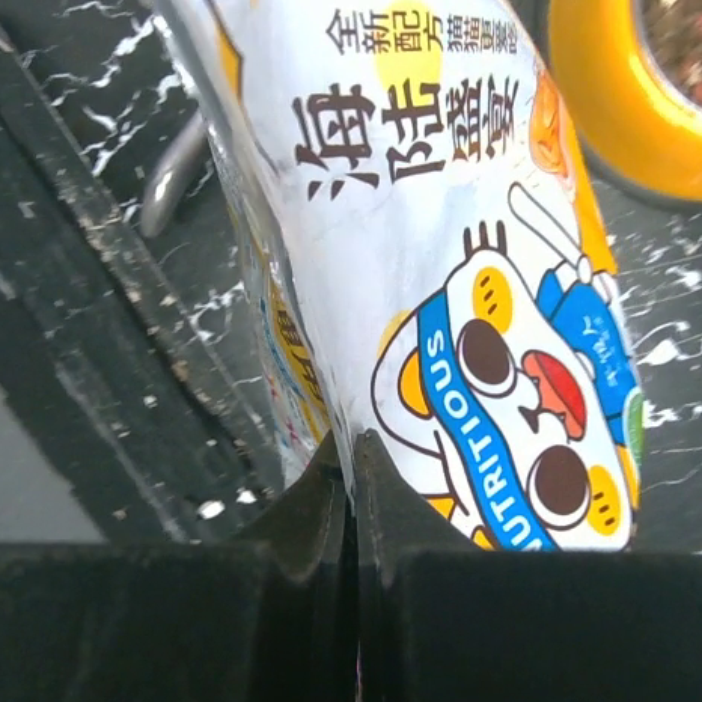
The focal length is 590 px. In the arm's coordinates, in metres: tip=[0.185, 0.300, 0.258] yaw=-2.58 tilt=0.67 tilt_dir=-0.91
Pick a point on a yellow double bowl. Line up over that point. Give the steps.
Yellow double bowl: at (665, 146)
Going straight down, the gripper lands at: (388, 322)
Offset right in the image ~ 0.151 m
Offset up in the image ~ 0.102 m
Image right, in the arm's axes = (cos(yaw), sin(yaw)) = (cos(-2.58), sin(-2.58)) = (-0.846, -0.533)
Image up, in the arm's axes = (-sin(yaw), cos(yaw)) = (0.533, -0.846)
Move = offset right * image right + offset up * image up = 0.151 * (-0.846, -0.533) + 0.102 * (0.533, -0.846) = (-0.073, -0.167) m
Goal = tip + move = (0.185, 0.300) + (-0.073, -0.167) = (0.112, 0.133) m
Length of the move = sqrt((-0.073)**2 + (-0.167)**2) = 0.182 m
Lined up to begin with (within 0.02 m)? 0.182 >= 0.02, so no
